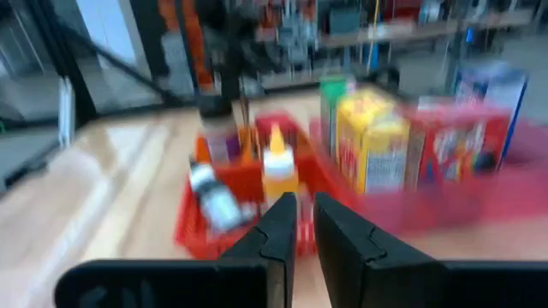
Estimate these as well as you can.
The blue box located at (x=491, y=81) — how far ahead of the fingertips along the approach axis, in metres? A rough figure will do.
0.22

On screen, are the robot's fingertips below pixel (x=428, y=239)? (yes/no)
No

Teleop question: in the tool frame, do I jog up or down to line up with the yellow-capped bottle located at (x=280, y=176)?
down

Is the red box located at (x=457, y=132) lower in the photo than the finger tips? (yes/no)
No

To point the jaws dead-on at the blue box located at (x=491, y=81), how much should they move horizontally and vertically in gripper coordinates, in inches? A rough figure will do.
right by 9 / up by 1

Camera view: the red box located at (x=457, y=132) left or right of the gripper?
right

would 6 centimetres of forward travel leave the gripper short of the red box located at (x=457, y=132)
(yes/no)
Yes

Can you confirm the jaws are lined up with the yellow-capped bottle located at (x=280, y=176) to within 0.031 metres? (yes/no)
No

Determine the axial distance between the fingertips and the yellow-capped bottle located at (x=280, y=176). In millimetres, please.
130

